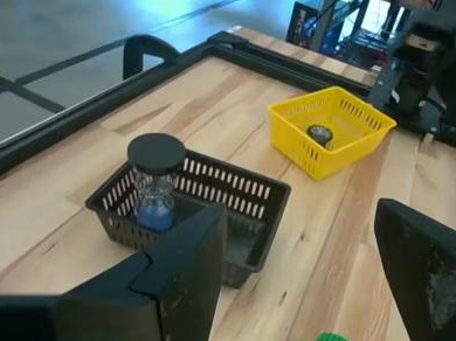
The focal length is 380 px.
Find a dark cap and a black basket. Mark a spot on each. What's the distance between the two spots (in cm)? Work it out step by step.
Dark cap: at (156, 147), depth ≈ 30.9 cm
Black basket: at (213, 181), depth ≈ 39.4 cm
Gap in the image plane ≈ 4.8 cm
Depth gap = 39.4 - 30.9 = 8.5 cm
Straight-line distance = sqrt(gap in the image plane^2 + depth gap^2) = sqrt(4.8^2 + 8.5^2) = 9.8 cm
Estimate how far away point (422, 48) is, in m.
0.338
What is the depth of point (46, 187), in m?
0.383
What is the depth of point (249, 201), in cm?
39.3
